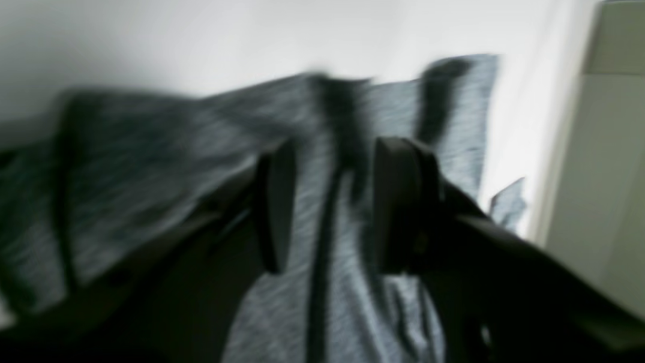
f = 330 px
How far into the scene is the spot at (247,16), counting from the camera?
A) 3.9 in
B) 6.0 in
B
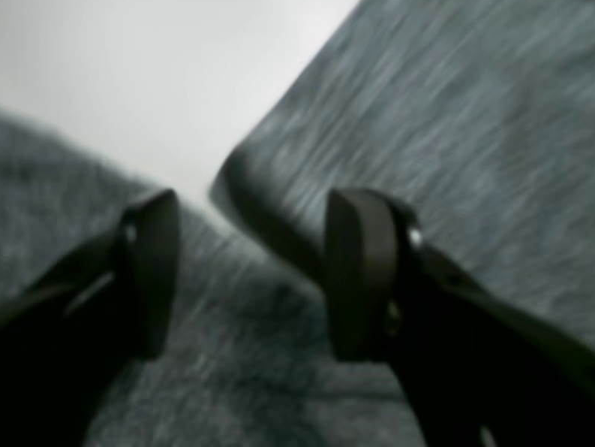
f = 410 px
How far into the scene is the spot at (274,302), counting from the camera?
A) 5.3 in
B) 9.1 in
A
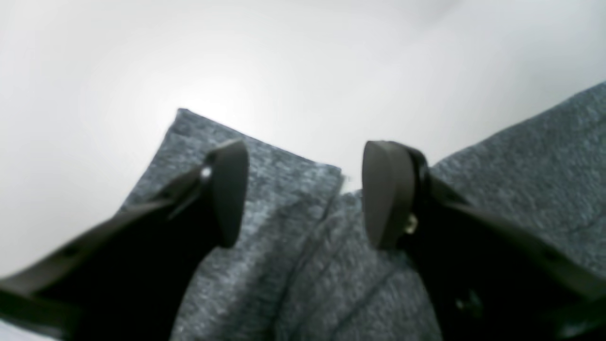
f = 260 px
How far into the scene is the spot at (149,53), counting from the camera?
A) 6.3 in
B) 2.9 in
A
